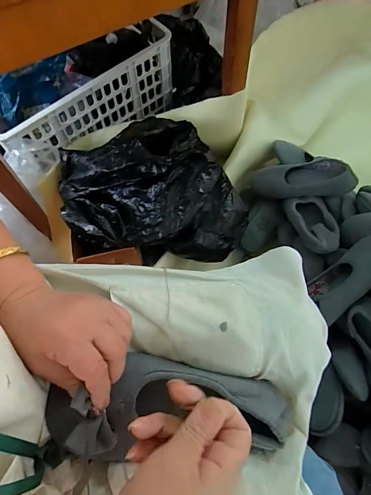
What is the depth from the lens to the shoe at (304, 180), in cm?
81.7
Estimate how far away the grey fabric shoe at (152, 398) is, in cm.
32.8
